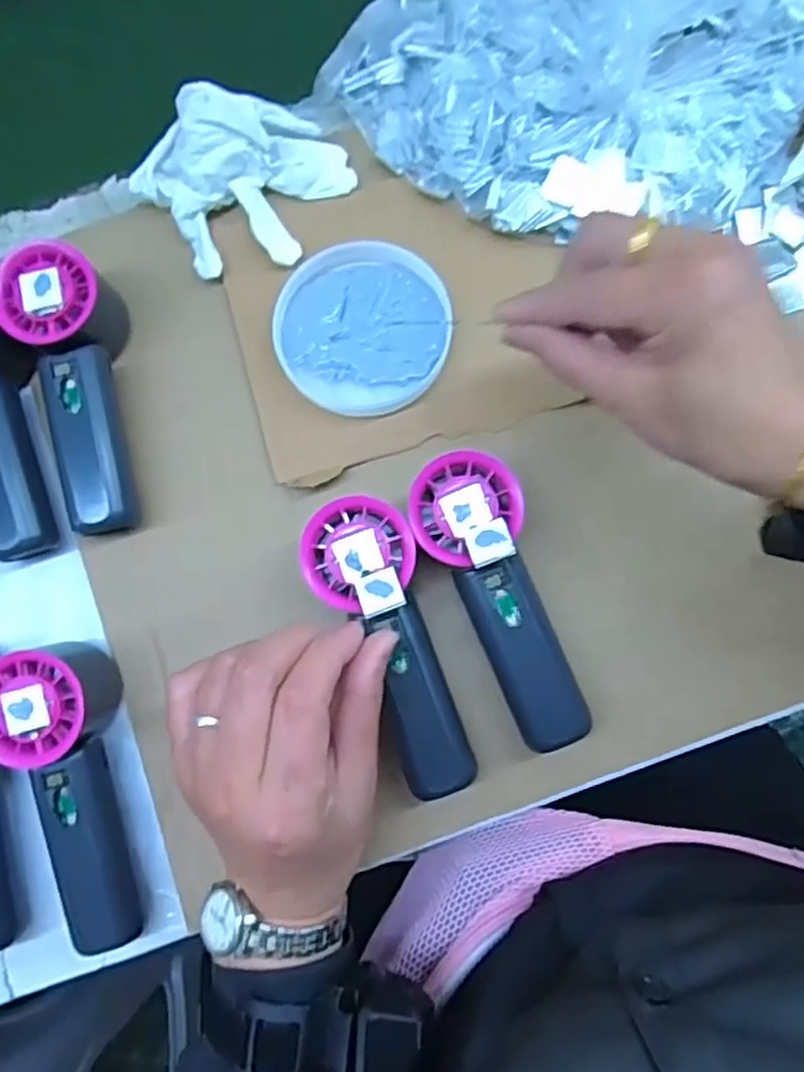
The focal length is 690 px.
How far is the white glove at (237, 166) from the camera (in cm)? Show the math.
Opposite edges: (157, 143), (302, 257)
Actual size ≈ 10.8 cm
Size in pixels = √((302 - 157)² + (257 - 143)²) = 184 px
Distance = focal length · actual size / size in pixels = 690 · 10.8 / 184 = 40.5 cm
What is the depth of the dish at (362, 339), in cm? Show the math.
Opposite edges: (271, 329), (454, 329)
Actual size ≈ 10.7 cm
Size in pixels = 454 - 271 = 183 px
Distance = focal length · actual size / size in pixels = 690 · 10.7 / 183 = 40.3 cm
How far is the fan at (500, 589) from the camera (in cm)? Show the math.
Opposite edges: (448, 453), (547, 753)
Actual size ≈ 16.4 cm
Size in pixels = √((547 - 448)² + (753 - 453)²) = 316 px
Distance = focal length · actual size / size in pixels = 690 · 16.4 / 316 = 35.8 cm
